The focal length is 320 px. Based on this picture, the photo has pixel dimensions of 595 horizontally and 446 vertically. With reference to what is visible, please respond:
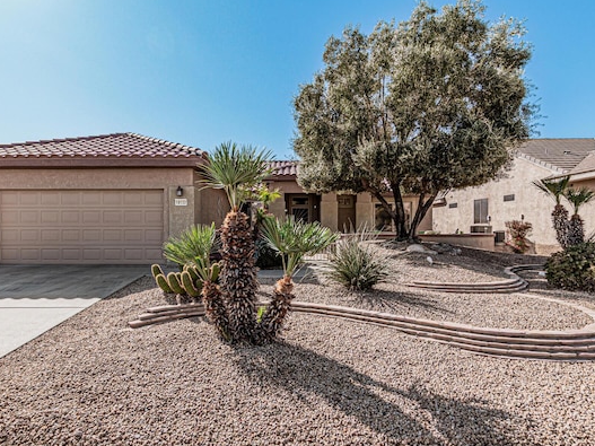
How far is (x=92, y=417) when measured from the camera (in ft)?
8.80

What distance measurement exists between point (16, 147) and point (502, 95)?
607 inches

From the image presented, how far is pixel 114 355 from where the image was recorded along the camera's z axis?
3699mm

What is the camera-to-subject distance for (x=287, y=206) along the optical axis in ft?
54.5

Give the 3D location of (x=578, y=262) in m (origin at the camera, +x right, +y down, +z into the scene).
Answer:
(6.34, 0.90, 7.76)

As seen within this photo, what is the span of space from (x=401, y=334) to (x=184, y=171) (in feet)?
25.6

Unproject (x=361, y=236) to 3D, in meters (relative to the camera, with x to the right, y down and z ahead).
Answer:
(1.38, 0.30, 7.12)

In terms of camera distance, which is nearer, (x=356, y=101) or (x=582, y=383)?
(x=582, y=383)

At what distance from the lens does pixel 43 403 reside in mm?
2815

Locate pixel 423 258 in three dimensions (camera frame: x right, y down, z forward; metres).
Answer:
(3.59, 1.00, 9.50)

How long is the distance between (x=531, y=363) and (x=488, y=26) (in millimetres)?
9918

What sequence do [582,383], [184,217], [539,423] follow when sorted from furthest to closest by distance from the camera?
[184,217] > [582,383] > [539,423]

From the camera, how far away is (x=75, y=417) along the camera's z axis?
267 centimetres

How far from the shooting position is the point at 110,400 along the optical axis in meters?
2.90

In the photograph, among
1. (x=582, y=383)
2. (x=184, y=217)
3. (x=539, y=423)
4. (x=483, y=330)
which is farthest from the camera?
(x=184, y=217)

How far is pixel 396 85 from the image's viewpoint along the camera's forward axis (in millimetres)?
9660

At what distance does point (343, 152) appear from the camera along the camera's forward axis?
10815mm

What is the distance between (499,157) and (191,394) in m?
9.87

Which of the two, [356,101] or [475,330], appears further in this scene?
[356,101]

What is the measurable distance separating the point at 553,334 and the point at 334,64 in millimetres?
9937

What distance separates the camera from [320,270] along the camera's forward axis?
7.36m

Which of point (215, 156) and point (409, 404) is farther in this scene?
point (215, 156)

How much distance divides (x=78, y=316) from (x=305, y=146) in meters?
8.95
